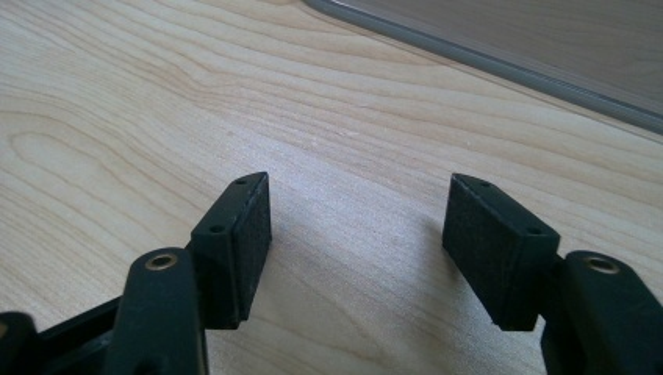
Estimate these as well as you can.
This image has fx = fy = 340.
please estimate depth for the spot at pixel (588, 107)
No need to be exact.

5 inches

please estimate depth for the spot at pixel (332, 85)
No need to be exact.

6 inches

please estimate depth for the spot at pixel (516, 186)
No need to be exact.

5 inches

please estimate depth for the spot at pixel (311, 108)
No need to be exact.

5 inches

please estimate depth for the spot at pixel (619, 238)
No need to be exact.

4 inches

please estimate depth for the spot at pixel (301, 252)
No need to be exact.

4 inches

